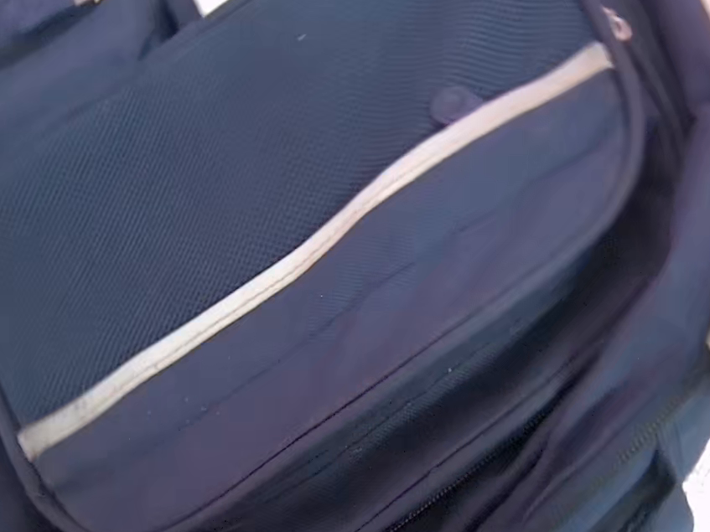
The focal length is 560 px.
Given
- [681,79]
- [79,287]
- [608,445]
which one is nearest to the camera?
[608,445]

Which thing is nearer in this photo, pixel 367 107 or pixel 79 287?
pixel 367 107

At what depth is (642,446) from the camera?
0.463 feet

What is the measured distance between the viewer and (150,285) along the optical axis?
0.227m

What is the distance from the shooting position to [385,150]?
8.20 inches

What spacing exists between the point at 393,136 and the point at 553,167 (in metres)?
0.057

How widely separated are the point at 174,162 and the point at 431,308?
0.364 ft

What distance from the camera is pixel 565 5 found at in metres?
0.195

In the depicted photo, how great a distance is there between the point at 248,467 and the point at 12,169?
14.7 cm

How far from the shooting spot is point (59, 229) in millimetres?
247

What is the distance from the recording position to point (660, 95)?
183 millimetres

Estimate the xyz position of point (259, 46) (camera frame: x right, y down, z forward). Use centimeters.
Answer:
(-3.0, -7.2, 23.5)

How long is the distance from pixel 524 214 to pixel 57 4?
206 mm

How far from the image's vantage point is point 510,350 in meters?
0.177

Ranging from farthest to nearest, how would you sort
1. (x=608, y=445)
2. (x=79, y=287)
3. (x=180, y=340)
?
1. (x=79, y=287)
2. (x=180, y=340)
3. (x=608, y=445)

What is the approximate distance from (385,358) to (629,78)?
118 mm

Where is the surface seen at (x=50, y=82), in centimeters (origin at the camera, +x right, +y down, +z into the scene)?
(-11.1, -6.3, 27.1)

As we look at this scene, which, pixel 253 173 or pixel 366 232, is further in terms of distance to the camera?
pixel 253 173

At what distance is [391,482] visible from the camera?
0.579 feet

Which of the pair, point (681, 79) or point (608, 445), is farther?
point (681, 79)

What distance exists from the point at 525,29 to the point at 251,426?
0.156 metres

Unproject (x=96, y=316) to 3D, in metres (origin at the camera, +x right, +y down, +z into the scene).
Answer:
(-0.088, 0.019, 0.231)

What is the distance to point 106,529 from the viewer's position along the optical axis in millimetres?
204
